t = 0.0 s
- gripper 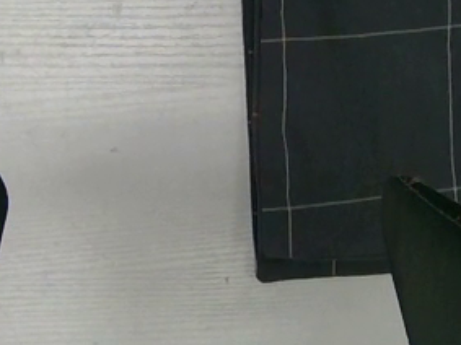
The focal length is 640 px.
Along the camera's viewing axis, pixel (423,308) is 4.9 in out.
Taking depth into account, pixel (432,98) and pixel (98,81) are 7.1 in apart.
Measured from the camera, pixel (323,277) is 14.0 in away.
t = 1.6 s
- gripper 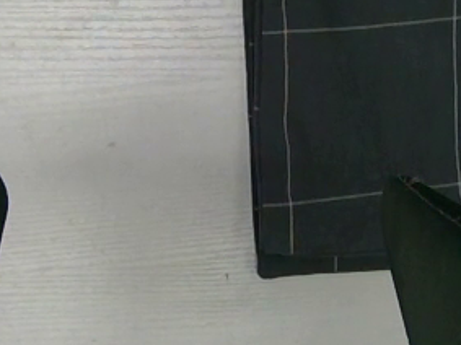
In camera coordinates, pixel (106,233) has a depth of 13.2 in.
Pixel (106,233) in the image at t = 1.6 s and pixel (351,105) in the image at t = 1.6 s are 5.7 in apart.
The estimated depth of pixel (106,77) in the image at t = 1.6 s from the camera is 12.7 in.
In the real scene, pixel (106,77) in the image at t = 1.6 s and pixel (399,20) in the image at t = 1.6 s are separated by 6.1 in, point to point.
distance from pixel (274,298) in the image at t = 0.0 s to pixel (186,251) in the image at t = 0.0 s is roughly 2.2 in
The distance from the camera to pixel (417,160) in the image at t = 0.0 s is 13.8 in.
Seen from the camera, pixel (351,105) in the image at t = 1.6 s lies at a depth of 13.1 in.
